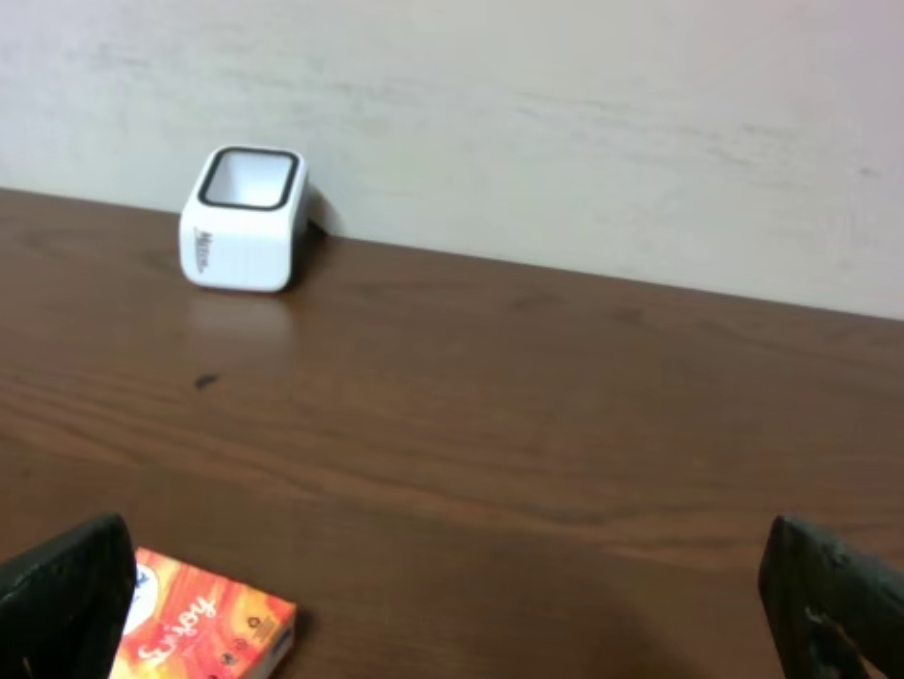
<question>Gripper-to-red packet alignment offset, please. Use m. Round it.</question>
<answer>left by 0.08 metres, down by 0.11 metres</answer>
<question>What distance along the pointing axis separates the jaws from the red packet? Use m. Round it.</question>
<answer>0.09 metres</answer>
<question>Along the tool's pointing axis, how far past the tip is the small white scanner? Use m. Round it.</question>
<answer>0.41 metres</answer>
<question>Need the left-right offset of the small white scanner wrt the fingertips. Use m. Round it.</question>
<answer>left by 0.16 metres</answer>
